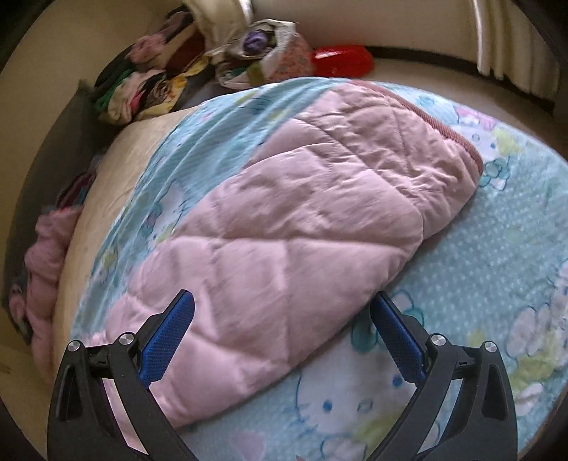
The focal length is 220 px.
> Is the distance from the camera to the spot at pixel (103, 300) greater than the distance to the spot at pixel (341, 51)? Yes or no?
no
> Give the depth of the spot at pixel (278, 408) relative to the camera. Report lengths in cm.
9.3
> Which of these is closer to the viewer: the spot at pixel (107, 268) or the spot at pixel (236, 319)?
spot at pixel (236, 319)
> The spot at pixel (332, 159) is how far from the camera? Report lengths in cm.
12.3
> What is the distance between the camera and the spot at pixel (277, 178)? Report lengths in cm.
12.9
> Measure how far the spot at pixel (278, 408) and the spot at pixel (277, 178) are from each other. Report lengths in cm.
13.7
